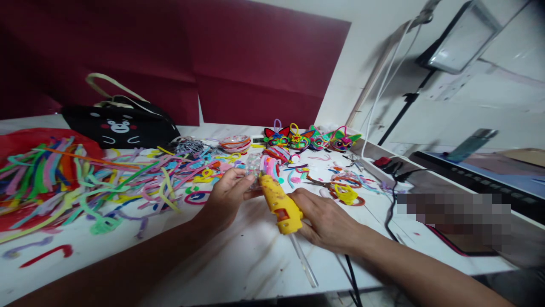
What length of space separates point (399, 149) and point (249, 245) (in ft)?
3.572

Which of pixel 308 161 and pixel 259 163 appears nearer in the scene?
pixel 259 163

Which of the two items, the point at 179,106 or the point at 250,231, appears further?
the point at 179,106

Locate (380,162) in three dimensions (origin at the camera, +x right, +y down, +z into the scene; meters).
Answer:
(0.347, 0.032, 0.447)

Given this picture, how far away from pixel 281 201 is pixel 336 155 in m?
0.468

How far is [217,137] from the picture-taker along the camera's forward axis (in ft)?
2.012

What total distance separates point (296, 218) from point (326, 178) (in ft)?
0.901

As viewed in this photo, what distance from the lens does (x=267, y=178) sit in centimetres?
21.0

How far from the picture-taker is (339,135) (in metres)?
0.589

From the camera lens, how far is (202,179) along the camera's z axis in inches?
13.05

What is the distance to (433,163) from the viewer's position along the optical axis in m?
0.835

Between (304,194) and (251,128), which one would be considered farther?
(251,128)

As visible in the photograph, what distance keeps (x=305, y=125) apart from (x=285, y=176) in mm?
395

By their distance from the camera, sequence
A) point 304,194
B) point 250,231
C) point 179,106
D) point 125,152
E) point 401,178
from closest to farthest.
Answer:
point 304,194, point 250,231, point 401,178, point 125,152, point 179,106

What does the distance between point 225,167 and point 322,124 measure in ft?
1.776

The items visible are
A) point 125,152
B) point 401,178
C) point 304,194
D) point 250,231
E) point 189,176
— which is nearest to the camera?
point 304,194

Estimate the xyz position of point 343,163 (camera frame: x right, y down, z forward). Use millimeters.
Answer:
(250, 41, 506)

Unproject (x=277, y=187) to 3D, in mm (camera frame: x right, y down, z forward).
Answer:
(0, 63, 199)

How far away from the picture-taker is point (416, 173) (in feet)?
1.288

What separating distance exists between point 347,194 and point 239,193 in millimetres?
256

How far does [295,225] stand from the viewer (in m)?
0.157

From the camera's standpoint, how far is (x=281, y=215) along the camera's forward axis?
169mm

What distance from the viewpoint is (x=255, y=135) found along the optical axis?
1.948 feet
